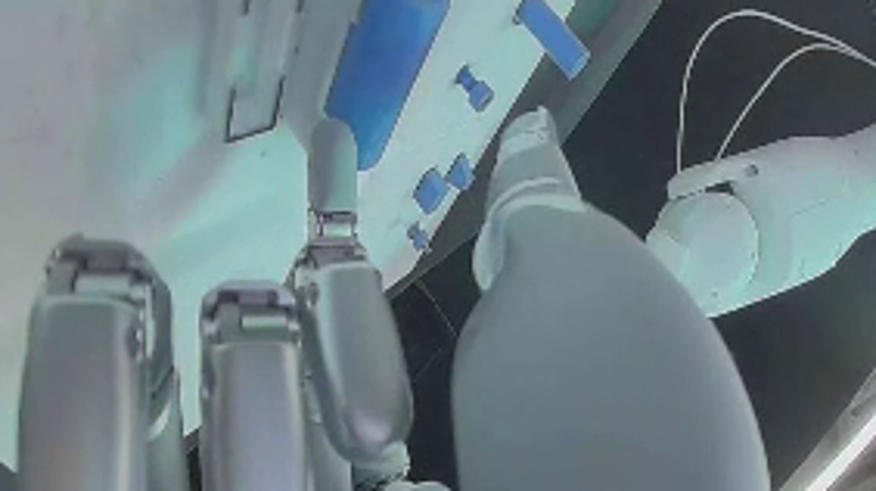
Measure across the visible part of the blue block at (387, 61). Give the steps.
Real size: about 2.4 cm
Edges: (346, 46), (419, 74)
Size in the image = sqrt((419 - 346)^2 + (74 - 46)^2) = 78 px
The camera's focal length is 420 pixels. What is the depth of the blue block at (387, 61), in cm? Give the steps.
Depth = focal length * real size / size in the image = 420 * 2.4 / 78 = 12.9 cm
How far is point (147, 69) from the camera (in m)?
0.09
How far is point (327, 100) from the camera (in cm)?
13.8
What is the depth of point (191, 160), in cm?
12.9
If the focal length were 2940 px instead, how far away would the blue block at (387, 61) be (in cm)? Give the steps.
Depth = focal length * real size / size in the image = 2940 * 2.4 / 78 = 90.5 cm
